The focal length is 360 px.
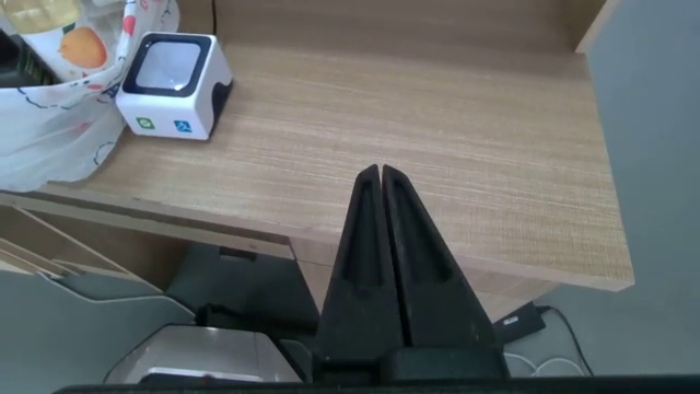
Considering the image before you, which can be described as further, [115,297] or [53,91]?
[115,297]

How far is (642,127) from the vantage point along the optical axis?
147.6 centimetres

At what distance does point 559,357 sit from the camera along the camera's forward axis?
99.7 cm

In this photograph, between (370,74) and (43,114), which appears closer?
(43,114)

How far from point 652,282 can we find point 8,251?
186.6cm

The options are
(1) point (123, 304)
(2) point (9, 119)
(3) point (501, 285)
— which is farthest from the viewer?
(1) point (123, 304)

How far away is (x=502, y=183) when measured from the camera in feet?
1.340

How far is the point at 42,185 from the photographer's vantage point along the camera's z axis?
0.372 meters

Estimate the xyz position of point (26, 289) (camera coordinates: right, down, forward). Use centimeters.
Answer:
(-95.8, 27.5, 104.4)

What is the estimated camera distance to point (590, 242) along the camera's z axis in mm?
381

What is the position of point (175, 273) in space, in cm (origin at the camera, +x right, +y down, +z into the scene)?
(-52.1, 22.9, 106.3)

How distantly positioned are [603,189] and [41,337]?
1.332 m

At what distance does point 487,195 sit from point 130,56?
436 mm

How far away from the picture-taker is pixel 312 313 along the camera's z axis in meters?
1.001

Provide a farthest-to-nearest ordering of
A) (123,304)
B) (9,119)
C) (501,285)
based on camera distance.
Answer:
(123,304), (501,285), (9,119)

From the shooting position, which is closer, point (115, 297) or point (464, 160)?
point (464, 160)

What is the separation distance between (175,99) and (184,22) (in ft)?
0.745

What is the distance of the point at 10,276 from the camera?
1065mm

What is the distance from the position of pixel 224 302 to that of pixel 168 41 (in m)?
0.778

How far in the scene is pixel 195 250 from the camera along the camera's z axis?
43.60 inches

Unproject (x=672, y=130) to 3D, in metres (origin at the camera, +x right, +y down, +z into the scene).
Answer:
(1.351, -0.277, 1.474)

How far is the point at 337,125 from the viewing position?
440 millimetres

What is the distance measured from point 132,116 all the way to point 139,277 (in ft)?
2.275
